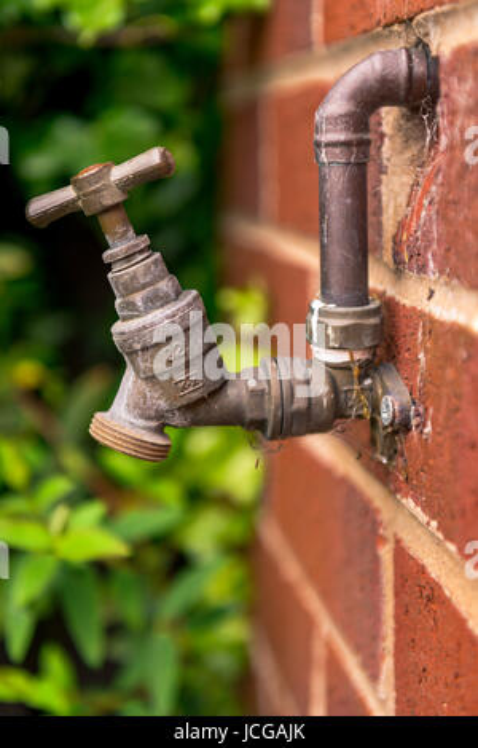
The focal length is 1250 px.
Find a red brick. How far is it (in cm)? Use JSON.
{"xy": [333, 544], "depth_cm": 48.1}
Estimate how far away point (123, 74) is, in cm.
66.8
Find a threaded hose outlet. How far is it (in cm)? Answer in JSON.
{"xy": [129, 439], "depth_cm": 37.5}
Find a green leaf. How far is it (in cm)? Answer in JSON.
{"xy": [83, 613], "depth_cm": 52.6}
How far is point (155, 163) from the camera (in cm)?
35.7
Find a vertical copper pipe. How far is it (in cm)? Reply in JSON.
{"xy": [352, 161], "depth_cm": 36.3}
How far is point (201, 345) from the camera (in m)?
0.375
